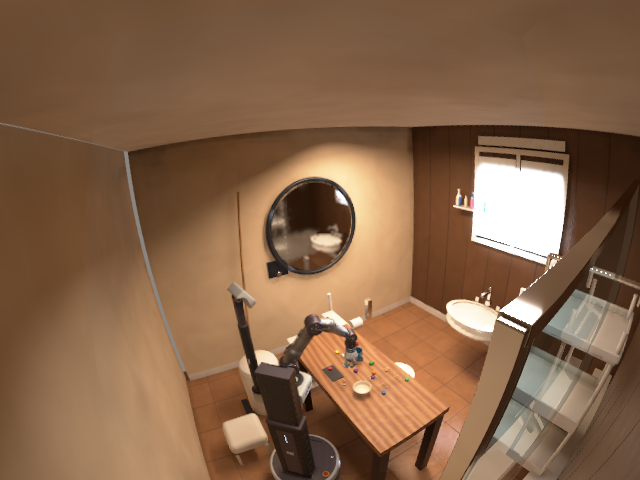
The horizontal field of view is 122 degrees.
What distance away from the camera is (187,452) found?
1512 millimetres

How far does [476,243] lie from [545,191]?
3.447 ft

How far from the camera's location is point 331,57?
0.506m

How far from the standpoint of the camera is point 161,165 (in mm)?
2312

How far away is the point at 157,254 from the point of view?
8.124 ft

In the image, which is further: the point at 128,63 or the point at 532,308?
the point at 128,63

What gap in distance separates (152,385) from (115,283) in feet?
2.082

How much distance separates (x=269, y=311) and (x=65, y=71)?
10.141ft

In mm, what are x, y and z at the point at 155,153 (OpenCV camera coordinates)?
(-1428, -751, 2259)

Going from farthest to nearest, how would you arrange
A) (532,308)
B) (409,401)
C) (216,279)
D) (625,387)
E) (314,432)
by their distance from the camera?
1. (216,279)
2. (314,432)
3. (409,401)
4. (625,387)
5. (532,308)

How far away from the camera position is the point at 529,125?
2098mm

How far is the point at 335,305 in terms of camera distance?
3.599 m

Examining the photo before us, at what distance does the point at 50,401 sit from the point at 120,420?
466mm

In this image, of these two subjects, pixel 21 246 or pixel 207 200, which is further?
pixel 207 200

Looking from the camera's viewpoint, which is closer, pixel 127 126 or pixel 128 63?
pixel 128 63

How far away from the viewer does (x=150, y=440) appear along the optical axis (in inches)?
38.05

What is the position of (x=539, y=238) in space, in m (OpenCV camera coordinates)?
(2.051, -0.014, 2.280)

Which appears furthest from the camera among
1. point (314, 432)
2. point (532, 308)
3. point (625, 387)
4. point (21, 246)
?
point (314, 432)

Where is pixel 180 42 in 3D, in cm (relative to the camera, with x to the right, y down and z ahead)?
(-19.4, -27.5, 32.3)

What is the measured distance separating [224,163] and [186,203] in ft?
1.647

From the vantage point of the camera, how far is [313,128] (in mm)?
2903

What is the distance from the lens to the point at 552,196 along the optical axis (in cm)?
207.9

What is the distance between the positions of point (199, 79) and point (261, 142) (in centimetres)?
225.1
